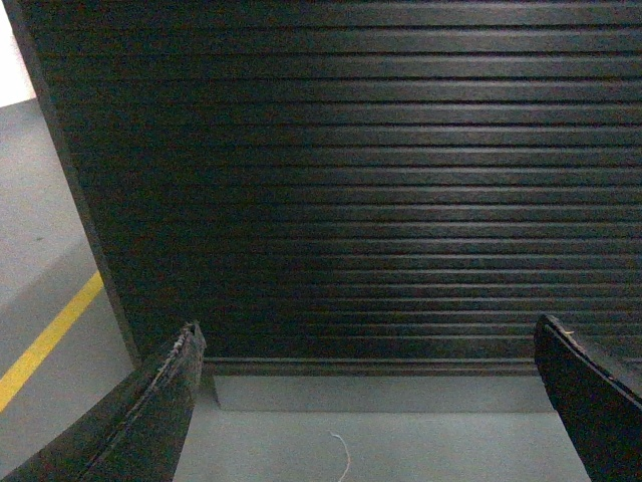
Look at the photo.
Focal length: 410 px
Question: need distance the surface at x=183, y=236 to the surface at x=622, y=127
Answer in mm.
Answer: 492 millimetres.

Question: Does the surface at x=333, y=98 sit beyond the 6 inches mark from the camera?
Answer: Yes.

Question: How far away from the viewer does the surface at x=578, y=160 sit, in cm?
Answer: 43.1 centimetres.

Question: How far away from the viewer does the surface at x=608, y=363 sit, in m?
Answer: 0.078 metres.

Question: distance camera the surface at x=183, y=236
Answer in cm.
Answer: 48.5 centimetres.

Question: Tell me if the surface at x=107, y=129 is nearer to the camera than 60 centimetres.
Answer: Yes.

